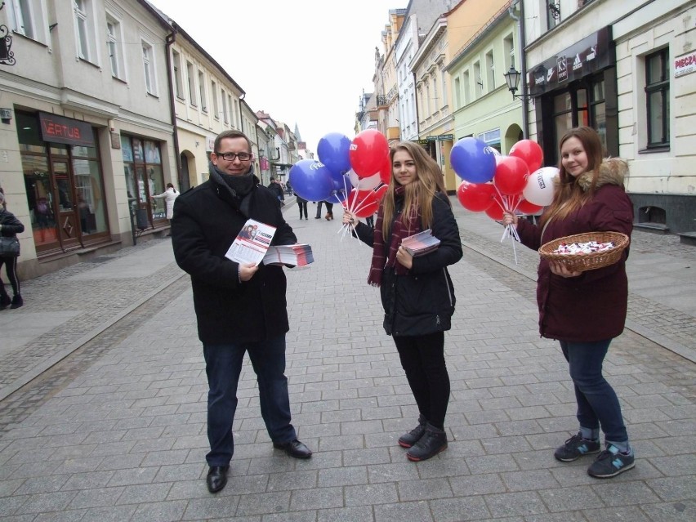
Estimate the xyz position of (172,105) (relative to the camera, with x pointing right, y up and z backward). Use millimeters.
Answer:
(-6311, 5590, -20094)

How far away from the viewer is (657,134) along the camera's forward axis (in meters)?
11.7

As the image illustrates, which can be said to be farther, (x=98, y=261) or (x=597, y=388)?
(x=98, y=261)

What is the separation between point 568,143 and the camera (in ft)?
9.48

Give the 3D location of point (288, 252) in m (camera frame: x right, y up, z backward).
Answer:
(-0.32, 0.04, -3.02)

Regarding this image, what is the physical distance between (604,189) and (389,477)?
1.89 meters

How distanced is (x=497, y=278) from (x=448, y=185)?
21.3m

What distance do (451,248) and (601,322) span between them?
0.83 meters

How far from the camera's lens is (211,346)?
10.1ft

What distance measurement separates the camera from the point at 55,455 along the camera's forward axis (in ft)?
11.7

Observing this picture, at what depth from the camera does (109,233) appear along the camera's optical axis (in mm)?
15102

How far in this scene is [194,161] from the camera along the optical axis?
918 inches

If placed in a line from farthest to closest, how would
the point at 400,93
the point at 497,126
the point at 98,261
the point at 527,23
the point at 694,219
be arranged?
the point at 400,93 > the point at 497,126 > the point at 527,23 > the point at 98,261 > the point at 694,219

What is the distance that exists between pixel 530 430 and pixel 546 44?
1511 cm

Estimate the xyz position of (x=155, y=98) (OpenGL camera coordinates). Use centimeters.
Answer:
(-643, 543, -1864)

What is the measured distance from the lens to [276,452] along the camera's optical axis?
3436 mm

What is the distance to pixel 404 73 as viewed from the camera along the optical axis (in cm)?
4141

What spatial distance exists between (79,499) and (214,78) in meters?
28.4

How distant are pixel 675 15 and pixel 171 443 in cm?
1132

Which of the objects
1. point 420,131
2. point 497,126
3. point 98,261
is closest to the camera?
point 98,261

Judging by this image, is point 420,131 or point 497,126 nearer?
point 497,126

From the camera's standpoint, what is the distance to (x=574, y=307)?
2.84 m

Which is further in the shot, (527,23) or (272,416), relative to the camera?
(527,23)
